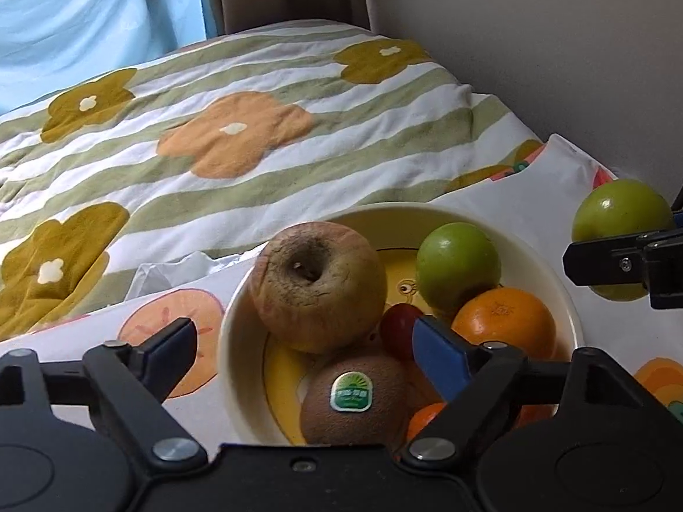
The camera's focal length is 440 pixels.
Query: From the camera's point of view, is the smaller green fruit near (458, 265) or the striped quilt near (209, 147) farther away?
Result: The striped quilt is farther.
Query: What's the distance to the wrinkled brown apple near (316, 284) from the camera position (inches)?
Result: Depth: 8.5 inches.
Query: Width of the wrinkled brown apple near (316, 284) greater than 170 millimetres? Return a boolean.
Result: false
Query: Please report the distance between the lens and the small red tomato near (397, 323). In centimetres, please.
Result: The depth is 21.8 centimetres.
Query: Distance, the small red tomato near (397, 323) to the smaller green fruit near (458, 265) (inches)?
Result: 1.9 inches
